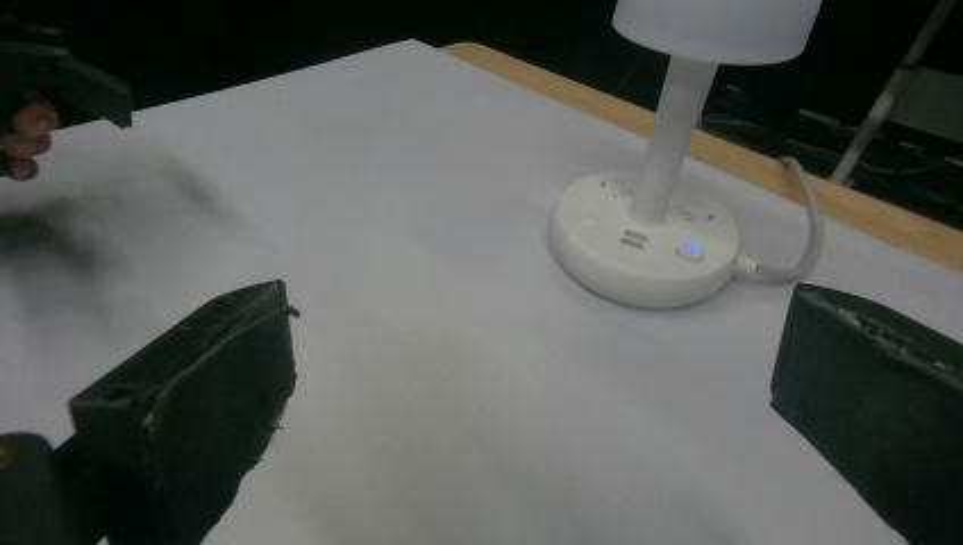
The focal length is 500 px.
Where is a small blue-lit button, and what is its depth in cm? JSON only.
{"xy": [691, 253], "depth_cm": 28.6}
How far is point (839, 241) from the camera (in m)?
0.35
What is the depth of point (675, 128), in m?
0.27
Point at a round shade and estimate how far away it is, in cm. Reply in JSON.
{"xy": [709, 30], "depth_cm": 20.6}
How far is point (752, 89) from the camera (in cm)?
216.8
